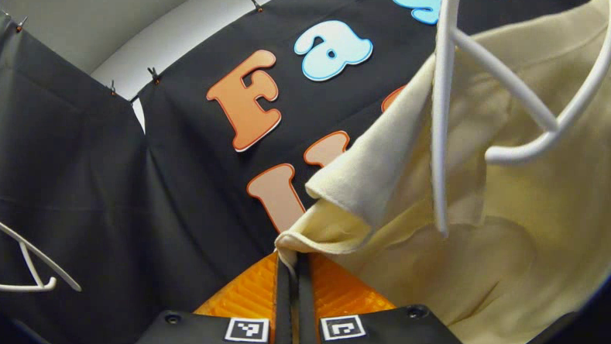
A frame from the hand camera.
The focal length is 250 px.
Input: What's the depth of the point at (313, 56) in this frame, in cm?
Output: 66.1 cm
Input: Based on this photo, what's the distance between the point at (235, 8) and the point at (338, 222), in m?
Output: 1.551 m
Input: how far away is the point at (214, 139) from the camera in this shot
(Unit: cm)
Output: 79.9 cm
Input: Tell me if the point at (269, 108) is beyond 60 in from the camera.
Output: no
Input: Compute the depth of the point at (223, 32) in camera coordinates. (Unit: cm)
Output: 78.7 cm
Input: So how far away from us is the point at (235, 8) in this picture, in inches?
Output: 43.9 in
